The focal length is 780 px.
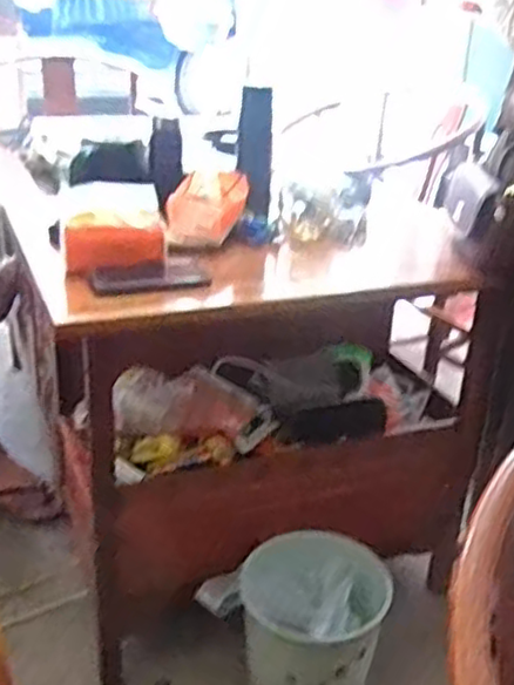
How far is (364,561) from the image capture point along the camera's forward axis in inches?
49.61

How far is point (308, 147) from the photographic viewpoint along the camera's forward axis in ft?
8.082

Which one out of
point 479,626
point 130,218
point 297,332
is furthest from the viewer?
point 297,332

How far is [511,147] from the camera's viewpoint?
114.7 centimetres

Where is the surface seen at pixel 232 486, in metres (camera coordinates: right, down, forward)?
(-0.039, 0.234, 1.281)

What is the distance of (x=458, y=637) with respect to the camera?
0.606 meters

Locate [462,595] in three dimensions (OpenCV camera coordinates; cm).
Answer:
(16.6, 20.3, 63.2)

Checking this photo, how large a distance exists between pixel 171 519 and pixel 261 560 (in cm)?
15.9

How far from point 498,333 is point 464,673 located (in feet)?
2.473

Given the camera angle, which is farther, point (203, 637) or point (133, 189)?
point (203, 637)

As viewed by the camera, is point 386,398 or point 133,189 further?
point 386,398

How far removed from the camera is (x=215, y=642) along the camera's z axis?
1.309 m

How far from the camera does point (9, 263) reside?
1.817 meters

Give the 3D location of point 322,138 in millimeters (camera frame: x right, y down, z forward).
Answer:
(212, -663, 2534)

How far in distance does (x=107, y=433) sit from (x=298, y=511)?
1.290ft

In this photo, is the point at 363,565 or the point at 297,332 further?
the point at 297,332

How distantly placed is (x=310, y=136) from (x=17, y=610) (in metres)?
1.666

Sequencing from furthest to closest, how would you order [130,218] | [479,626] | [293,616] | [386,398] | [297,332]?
1. [297,332]
2. [386,398]
3. [293,616]
4. [130,218]
5. [479,626]

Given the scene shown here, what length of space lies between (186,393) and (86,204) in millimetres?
326

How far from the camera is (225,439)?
4.250 feet

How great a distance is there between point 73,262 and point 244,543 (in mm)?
564

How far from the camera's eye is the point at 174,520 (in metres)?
1.254

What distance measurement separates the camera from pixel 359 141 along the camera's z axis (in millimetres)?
2618
